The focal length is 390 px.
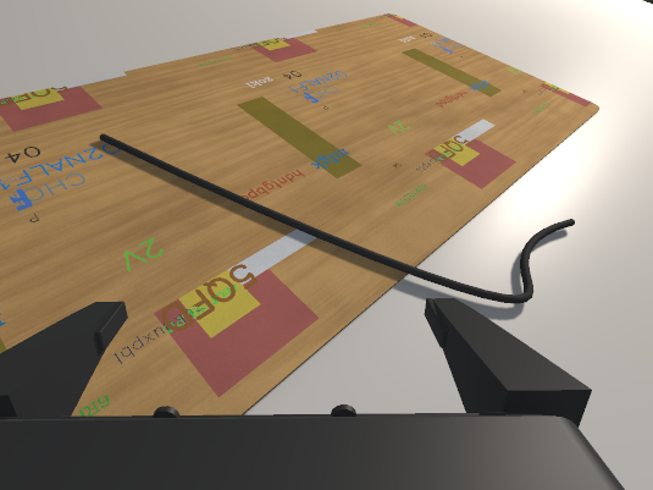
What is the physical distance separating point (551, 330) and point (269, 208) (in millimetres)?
148

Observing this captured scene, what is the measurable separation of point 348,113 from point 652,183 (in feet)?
0.74

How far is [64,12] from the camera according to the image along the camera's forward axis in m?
0.33

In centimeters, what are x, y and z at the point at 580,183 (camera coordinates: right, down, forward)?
(17.4, -4.2, 28.2)

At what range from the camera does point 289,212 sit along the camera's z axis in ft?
0.69

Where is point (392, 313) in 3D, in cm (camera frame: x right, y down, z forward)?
(2.9, 3.1, 18.1)

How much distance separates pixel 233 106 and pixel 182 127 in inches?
1.71

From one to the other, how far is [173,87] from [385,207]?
177 millimetres

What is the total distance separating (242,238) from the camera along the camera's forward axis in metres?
0.19

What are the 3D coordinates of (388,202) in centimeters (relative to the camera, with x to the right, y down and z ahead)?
(3.5, -2.5, 23.0)

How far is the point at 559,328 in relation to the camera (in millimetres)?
193

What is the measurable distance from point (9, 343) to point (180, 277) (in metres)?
0.06

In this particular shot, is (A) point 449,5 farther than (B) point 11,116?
Yes

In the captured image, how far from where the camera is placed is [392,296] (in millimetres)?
187

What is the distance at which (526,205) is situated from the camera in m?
0.25

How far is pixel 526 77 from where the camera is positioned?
39.4 cm

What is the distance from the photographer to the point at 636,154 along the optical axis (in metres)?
0.33

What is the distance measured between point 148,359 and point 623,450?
0.18 meters

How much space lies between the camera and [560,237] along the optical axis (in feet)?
0.78
